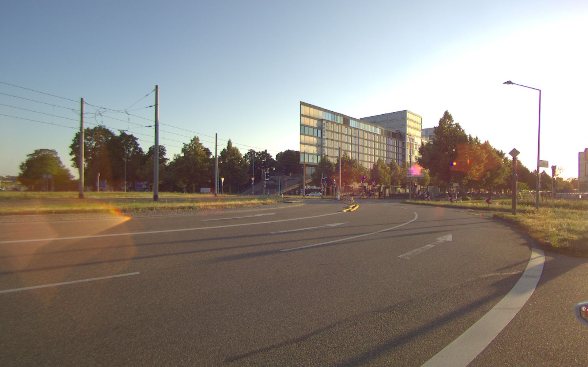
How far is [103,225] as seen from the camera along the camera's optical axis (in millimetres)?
9944

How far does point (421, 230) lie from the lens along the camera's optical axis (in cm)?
1091

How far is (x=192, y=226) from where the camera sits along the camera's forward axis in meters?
10.5

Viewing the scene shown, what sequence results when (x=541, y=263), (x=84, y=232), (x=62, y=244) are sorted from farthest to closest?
(x=84, y=232) > (x=62, y=244) > (x=541, y=263)

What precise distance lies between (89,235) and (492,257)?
10.2m

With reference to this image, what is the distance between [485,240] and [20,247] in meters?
12.1

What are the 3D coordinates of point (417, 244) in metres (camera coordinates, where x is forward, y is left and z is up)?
(8.24, -3.32, -1.54)

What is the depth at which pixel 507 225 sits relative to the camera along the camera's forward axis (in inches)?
550

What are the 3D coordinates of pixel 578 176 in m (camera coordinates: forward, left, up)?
(10.77, -10.08, 0.33)

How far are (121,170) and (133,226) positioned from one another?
263ft

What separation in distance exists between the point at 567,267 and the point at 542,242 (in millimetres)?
2508

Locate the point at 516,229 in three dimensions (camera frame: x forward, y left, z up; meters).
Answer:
(12.59, -9.21, -1.75)

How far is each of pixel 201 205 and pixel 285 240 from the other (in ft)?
32.7

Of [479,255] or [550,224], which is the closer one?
[479,255]

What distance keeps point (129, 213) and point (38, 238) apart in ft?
17.4

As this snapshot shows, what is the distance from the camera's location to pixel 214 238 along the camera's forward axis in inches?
332

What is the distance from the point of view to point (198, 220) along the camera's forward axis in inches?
465

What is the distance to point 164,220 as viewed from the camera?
11.7 m

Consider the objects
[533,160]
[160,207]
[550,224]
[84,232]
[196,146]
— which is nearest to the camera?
[84,232]

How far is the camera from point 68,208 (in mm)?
12944

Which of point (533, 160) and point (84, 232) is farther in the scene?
point (533, 160)

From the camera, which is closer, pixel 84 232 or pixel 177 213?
pixel 84 232

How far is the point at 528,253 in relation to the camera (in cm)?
744
